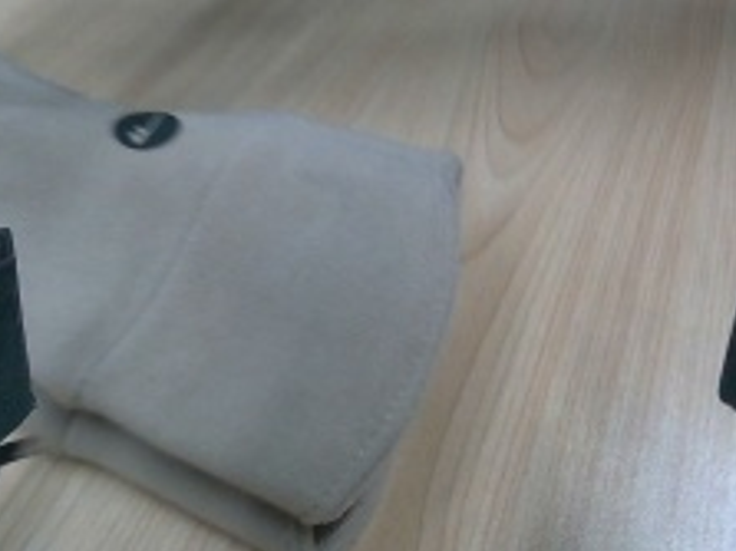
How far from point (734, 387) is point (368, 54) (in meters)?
0.168

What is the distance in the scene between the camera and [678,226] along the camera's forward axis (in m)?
0.181

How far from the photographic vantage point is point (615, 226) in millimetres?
182

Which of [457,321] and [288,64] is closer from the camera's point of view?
[457,321]

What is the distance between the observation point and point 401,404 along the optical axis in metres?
0.144

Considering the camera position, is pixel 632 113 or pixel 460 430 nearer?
pixel 460 430

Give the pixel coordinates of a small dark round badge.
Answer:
[146,130]

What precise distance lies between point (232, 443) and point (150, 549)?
0.024m

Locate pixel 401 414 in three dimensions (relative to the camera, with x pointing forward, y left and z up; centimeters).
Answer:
(14.3, -0.6, -2.7)

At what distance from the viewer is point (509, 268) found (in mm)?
174

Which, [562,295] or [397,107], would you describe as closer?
[562,295]

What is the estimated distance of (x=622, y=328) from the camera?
0.533 ft

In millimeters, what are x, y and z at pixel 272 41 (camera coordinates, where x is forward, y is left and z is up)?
(241, 33, 81)

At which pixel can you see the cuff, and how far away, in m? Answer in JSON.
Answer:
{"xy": [268, 334], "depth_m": 0.149}

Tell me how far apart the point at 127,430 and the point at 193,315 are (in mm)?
27

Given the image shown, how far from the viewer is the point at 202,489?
5.48 inches

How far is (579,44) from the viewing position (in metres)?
0.231

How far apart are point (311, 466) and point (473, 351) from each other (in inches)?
1.79

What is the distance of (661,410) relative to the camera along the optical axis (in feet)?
0.491
